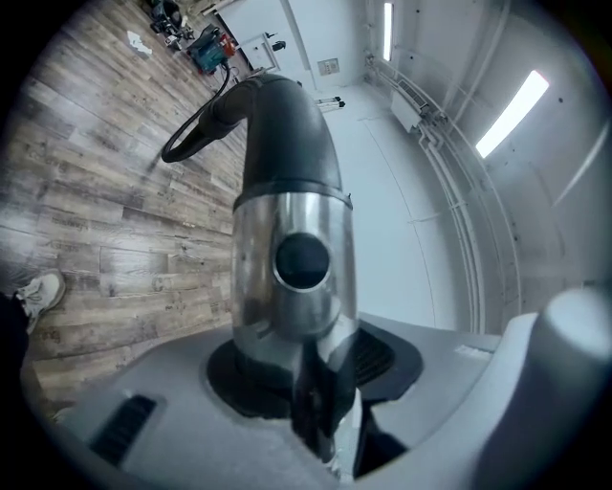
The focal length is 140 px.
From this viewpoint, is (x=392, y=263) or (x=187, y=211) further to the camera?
(x=392, y=263)

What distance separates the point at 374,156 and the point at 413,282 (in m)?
2.43

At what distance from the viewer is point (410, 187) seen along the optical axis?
223.8 cm

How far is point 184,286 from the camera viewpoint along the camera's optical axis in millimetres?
605

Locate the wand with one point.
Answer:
(293, 257)

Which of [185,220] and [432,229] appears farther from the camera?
[432,229]

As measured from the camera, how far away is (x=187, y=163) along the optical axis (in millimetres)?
744

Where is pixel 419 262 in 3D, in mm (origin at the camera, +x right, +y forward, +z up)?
(1789, 2055, -339)

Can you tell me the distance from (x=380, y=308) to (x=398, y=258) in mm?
866

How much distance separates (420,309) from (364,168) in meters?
2.69

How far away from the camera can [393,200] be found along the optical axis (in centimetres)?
228.9

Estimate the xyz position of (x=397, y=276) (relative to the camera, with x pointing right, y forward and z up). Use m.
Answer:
(1.400, 2.115, -0.550)

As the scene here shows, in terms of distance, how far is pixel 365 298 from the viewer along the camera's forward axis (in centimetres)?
218.8

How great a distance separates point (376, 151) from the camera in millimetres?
2476

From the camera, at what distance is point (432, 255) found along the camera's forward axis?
201.0 centimetres

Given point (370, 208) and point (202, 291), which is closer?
point (202, 291)

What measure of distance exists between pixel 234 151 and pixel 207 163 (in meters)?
0.55

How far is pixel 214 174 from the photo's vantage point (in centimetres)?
100.2
